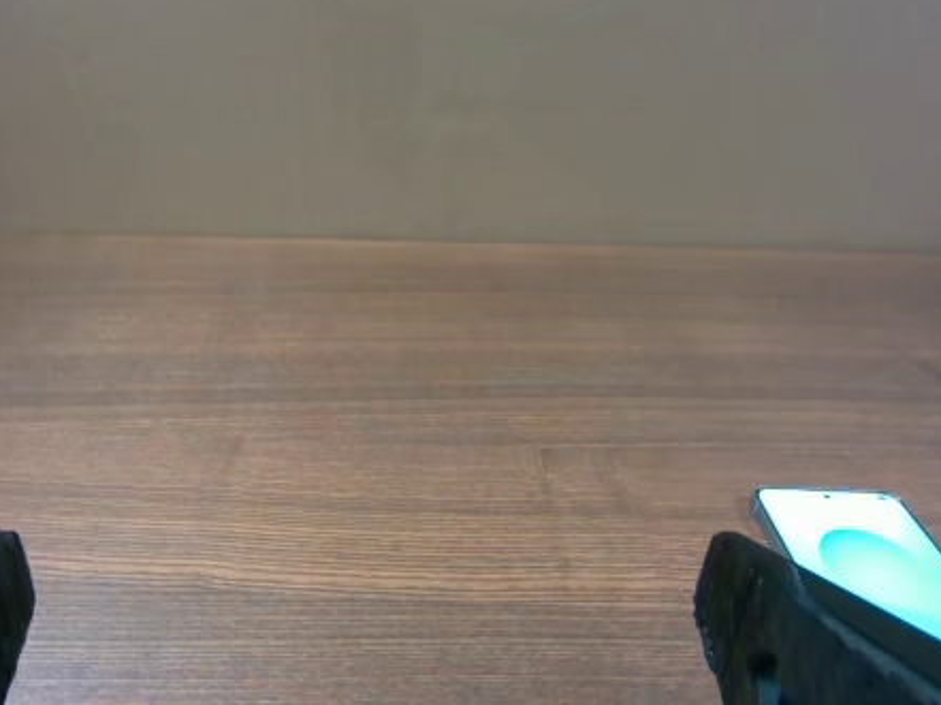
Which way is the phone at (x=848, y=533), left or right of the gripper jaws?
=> right
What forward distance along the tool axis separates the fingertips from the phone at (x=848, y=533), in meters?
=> 0.174
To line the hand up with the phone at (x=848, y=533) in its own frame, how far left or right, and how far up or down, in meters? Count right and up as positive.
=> (0.222, -0.156)
